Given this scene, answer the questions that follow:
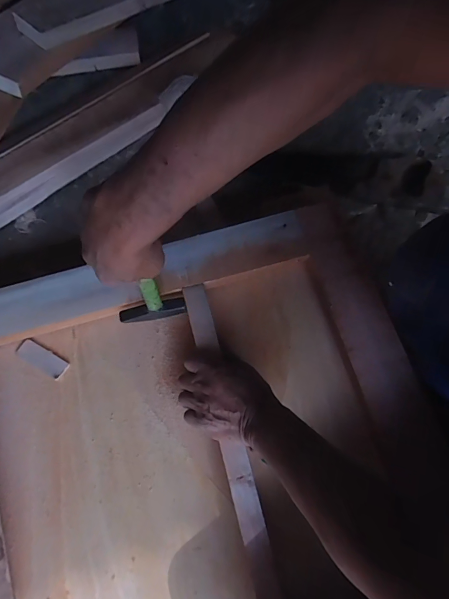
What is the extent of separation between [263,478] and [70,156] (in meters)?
0.605

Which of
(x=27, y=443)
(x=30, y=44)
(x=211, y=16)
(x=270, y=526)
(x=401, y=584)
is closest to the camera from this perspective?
(x=401, y=584)

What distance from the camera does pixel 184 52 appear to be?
73.2 centimetres

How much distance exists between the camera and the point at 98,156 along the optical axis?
70.1 cm

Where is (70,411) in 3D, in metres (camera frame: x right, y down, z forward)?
(-0.217, 0.157, 0.525)

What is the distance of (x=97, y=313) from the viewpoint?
54.4 centimetres

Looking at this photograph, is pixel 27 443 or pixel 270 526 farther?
pixel 27 443

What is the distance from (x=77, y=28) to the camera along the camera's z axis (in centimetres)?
66.5

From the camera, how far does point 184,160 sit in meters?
0.266

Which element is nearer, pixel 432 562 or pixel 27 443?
pixel 432 562

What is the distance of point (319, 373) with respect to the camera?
1.735 feet

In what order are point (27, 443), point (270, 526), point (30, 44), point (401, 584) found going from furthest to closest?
point (30, 44) > point (27, 443) > point (270, 526) > point (401, 584)

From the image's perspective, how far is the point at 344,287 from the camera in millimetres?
533

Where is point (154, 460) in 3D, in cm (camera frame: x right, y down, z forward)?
(-9.4, 21.7, 50.2)

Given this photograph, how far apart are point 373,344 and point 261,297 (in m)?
0.167

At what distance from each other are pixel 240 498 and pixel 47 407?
0.293 meters

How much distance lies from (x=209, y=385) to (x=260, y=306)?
0.149 meters

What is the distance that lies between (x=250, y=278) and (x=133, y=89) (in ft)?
1.442

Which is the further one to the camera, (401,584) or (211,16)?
(211,16)

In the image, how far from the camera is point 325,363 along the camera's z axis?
0.534 meters

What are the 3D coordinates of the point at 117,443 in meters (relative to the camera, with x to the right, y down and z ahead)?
(-0.146, 0.197, 0.511)

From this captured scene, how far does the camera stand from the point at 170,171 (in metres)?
0.273

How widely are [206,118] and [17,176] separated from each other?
541 millimetres
